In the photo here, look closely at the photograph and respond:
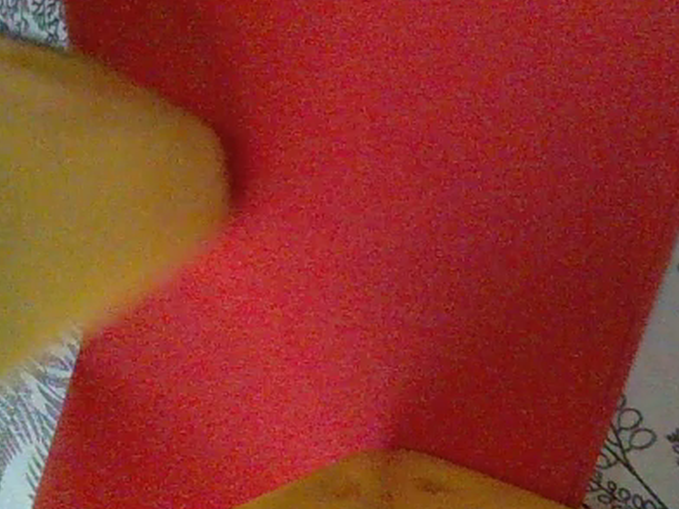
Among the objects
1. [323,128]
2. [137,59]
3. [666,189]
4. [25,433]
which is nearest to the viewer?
[666,189]

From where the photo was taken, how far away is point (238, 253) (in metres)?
0.102

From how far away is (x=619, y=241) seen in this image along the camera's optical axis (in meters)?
0.064

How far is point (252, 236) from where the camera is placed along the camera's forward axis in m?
0.099

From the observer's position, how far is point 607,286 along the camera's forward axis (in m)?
0.066

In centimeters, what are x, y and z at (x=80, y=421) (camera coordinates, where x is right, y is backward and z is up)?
(-5.4, -14.7, -3.5)

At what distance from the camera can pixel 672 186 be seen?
60mm

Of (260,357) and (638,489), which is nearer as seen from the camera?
(638,489)

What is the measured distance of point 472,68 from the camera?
0.227 ft

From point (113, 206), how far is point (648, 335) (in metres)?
0.061

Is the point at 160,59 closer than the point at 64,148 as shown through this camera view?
No

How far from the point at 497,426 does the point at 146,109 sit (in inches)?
2.33

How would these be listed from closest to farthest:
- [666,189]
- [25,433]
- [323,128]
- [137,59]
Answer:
[666,189] < [323,128] < [137,59] < [25,433]

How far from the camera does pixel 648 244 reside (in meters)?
0.062

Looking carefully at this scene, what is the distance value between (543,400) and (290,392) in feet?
0.135

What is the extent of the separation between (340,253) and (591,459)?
0.127 feet

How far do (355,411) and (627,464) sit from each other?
37 millimetres

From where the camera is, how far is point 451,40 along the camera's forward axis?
2.75 inches

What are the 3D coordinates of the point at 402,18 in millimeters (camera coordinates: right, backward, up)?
(7, -73, 26)

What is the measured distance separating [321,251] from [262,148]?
1.6cm

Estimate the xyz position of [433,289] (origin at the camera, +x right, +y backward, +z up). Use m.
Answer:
(0.011, -0.080, -0.004)

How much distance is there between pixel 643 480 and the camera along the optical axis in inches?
2.75

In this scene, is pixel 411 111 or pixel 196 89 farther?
pixel 196 89
